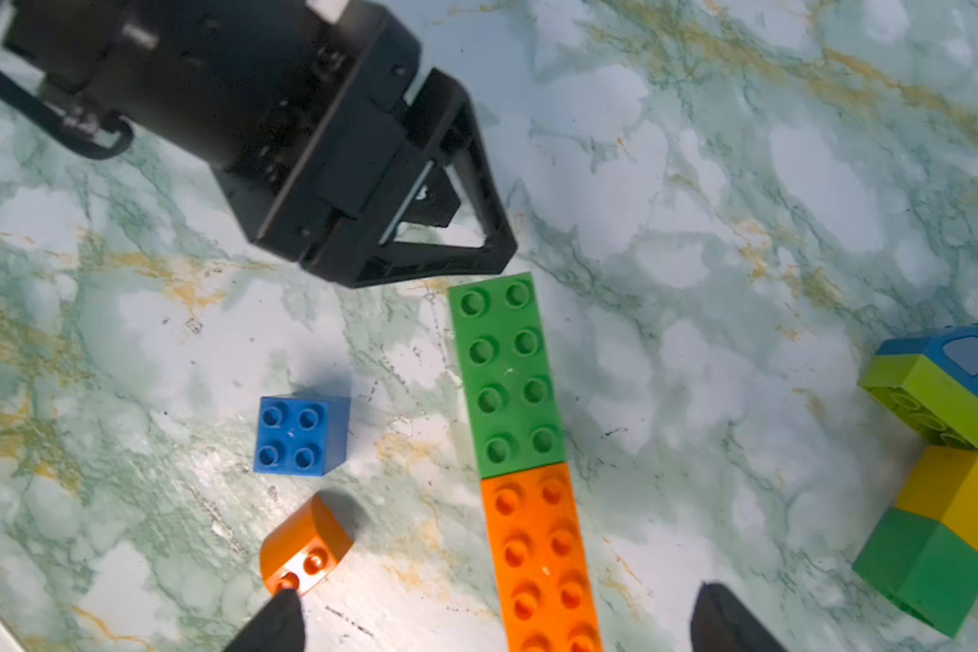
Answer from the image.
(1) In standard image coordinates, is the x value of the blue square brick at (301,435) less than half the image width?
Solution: yes
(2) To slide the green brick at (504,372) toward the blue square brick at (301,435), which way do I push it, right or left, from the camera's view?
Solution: left
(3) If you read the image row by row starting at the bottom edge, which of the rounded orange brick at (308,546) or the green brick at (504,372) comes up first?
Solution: the rounded orange brick
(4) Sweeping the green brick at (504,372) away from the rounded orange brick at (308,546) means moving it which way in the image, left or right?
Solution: right
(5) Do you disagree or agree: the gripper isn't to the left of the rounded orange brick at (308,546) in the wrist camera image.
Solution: agree
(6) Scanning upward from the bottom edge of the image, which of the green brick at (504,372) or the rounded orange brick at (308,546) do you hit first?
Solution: the rounded orange brick
